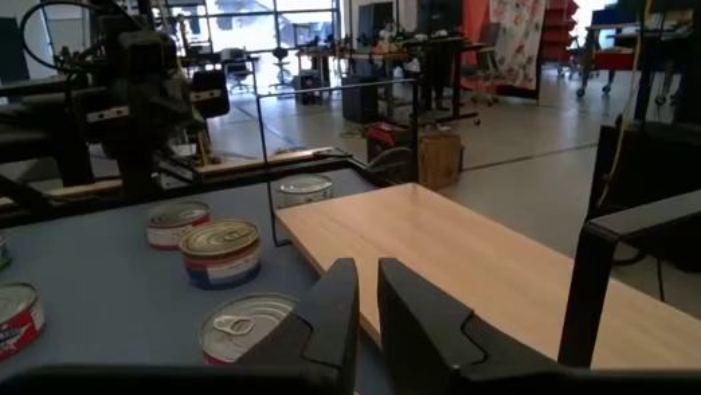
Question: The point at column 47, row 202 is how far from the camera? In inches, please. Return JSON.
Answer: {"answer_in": 25.6}

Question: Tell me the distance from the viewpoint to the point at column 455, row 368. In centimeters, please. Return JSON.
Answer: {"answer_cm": 6.1}

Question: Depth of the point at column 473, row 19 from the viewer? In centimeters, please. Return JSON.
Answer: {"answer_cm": 418.7}

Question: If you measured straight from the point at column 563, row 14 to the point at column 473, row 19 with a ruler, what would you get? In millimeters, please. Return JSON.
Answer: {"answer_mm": 816}

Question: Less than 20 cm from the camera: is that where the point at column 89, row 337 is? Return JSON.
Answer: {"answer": false}

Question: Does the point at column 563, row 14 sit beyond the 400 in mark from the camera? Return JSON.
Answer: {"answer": false}

